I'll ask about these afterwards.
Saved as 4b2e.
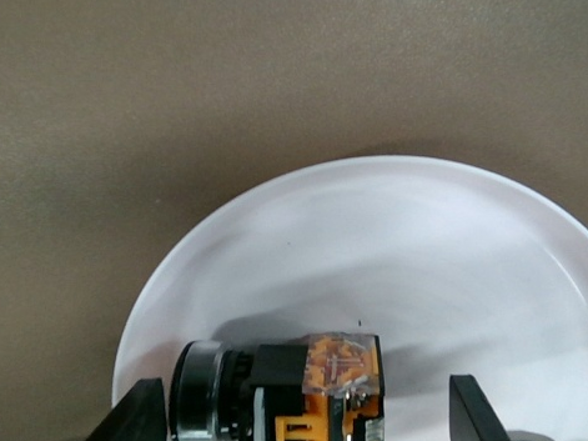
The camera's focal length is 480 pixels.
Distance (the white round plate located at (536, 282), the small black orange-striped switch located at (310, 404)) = 87 millimeters.
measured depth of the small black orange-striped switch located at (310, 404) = 150 millimeters.
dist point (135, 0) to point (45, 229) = 86 millimeters.
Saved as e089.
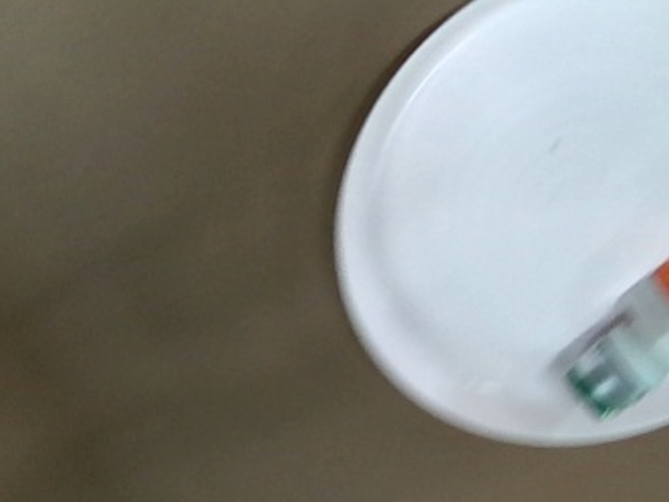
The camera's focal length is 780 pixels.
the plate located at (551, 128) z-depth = 278 millimeters.
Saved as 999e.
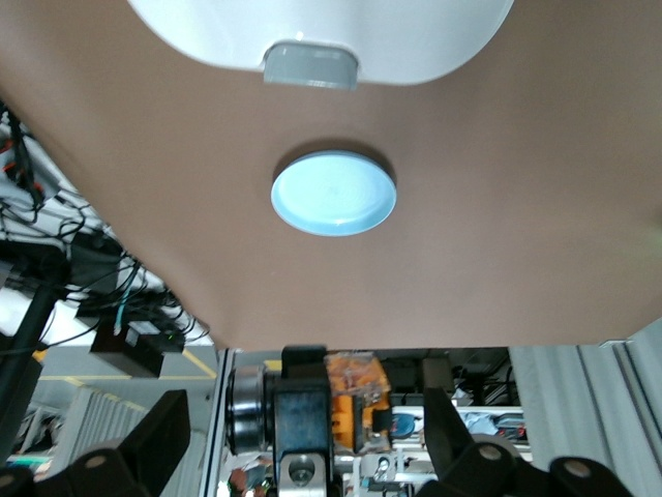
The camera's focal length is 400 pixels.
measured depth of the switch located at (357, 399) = 265 millimeters.
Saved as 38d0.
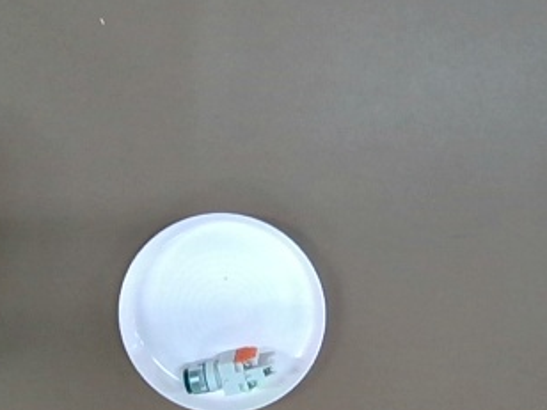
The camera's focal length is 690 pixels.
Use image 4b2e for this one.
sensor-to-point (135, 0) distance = 158 millimeters.
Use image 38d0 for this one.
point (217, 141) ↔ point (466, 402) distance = 334 millimeters.
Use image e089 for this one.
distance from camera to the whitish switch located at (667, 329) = 283 millimeters.
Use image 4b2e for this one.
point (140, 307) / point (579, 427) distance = 166 millimeters.
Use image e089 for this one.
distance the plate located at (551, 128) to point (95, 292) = 185 millimeters.
